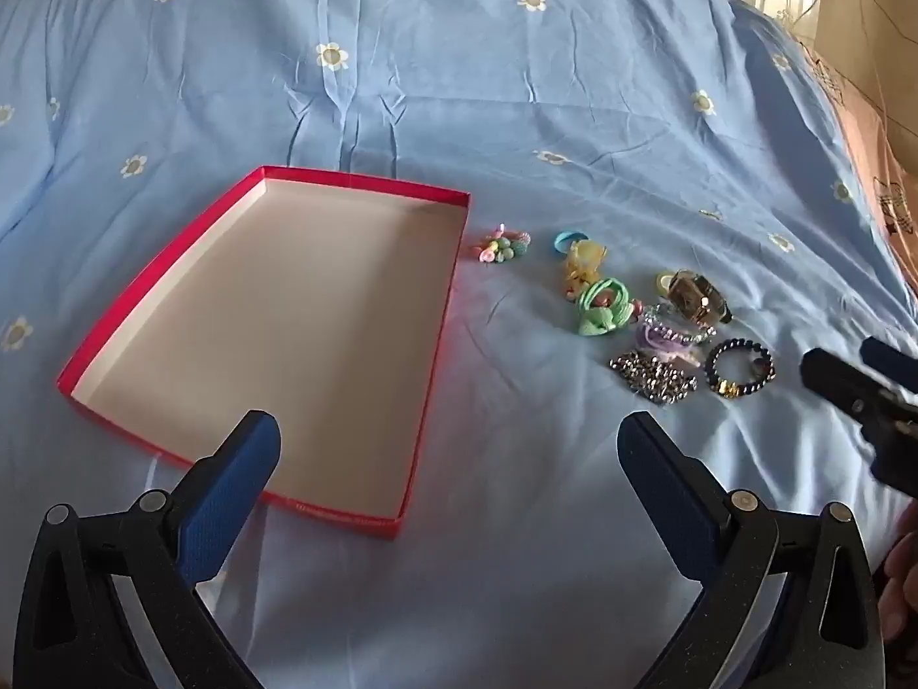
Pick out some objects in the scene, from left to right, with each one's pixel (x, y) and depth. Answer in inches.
- red and white box: [316, 301], 10.4 in
- colorful bead bracelet: [502, 245], 12.9 in
- blue ring: [563, 241], 13.7 in
- green hair tie: [594, 321], 10.0 in
- purple hair tie: [646, 336], 9.7 in
- black bead bracelet: [764, 364], 9.1 in

